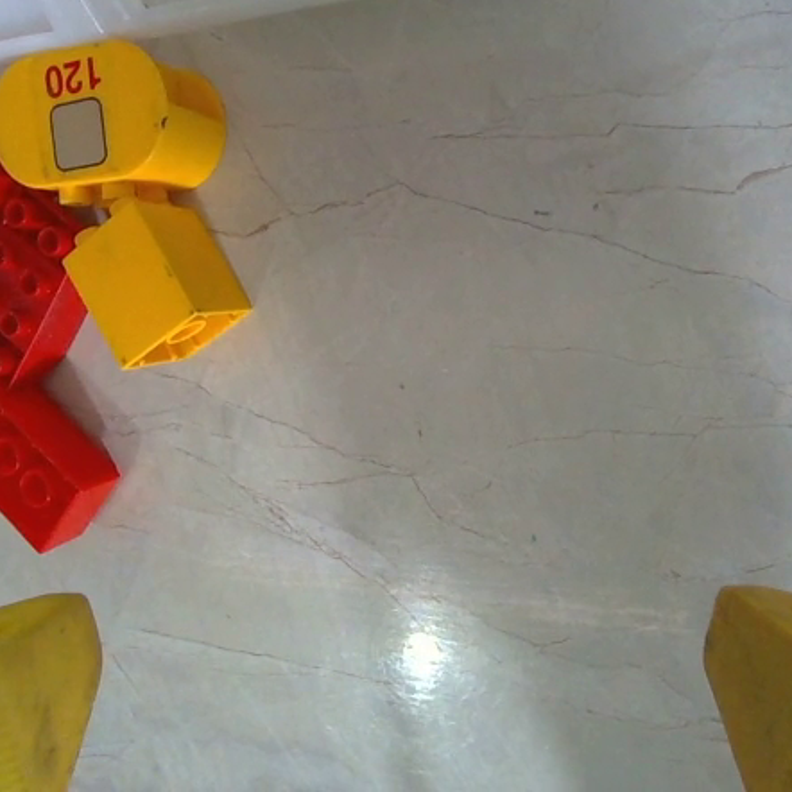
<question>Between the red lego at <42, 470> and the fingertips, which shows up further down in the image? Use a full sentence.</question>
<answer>In the image, the fingertips appear further down.</answer>
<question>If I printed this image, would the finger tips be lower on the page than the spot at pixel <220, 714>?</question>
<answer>No.</answer>
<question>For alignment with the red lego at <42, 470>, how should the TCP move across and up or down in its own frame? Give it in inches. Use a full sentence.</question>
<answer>In gripper coordinates, pointing the fingers straight at the red lego at <42, 470> calls for a shift of 4.6 in to the left and 2.5 in down.</answer>
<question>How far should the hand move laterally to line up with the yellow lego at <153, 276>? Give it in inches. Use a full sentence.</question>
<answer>The side offset from the fingertips to the yellow lego at <153, 276> works out to 2.7 in to the left.</answer>
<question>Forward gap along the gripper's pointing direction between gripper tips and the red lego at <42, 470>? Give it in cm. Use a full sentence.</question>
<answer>The forward distance from the fingertips along the tool axis to the red lego at <42, 470> is 12.6 cm.</answer>
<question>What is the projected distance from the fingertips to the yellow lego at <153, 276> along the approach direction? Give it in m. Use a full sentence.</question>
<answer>Along the tool axis, the yellow lego at <153, 276> sits beyond the tool tip by 0.121 m.</answer>
